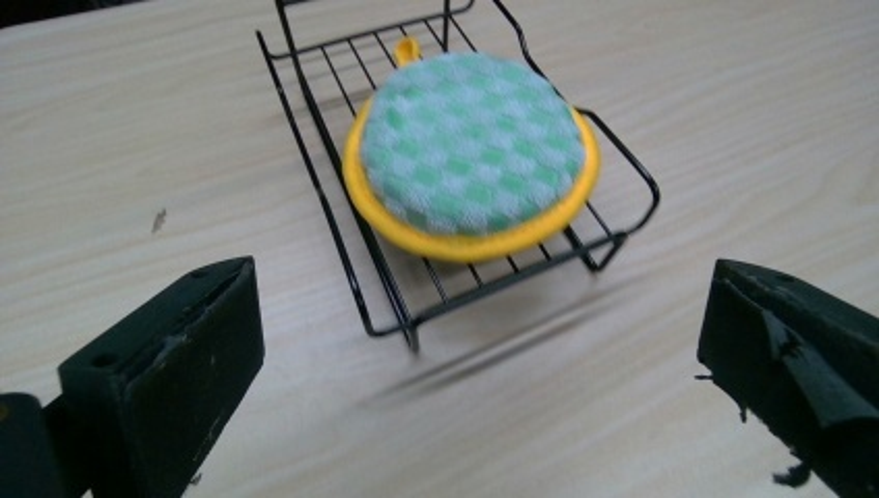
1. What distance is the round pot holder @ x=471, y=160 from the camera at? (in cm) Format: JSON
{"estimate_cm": 19.8}
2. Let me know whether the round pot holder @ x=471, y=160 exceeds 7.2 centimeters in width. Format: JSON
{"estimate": true}
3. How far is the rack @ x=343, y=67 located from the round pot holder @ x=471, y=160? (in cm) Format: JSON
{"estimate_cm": 17.3}
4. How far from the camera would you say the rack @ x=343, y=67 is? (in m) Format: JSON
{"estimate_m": 0.320}
